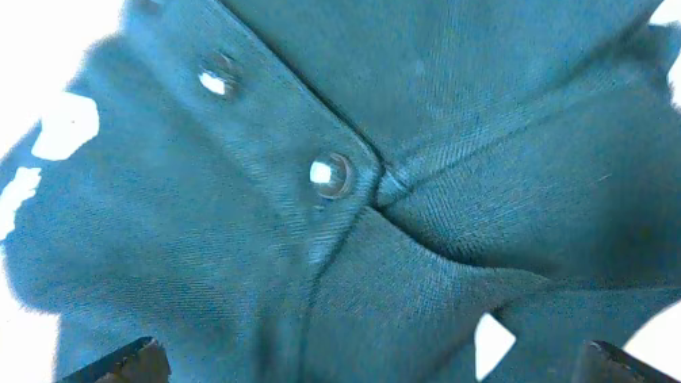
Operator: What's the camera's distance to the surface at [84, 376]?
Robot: 7.3 cm.
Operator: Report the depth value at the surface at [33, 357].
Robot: 50.7 cm or so.
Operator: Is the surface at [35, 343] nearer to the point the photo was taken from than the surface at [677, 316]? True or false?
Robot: false
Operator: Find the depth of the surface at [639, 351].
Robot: Close to 25.1 cm.
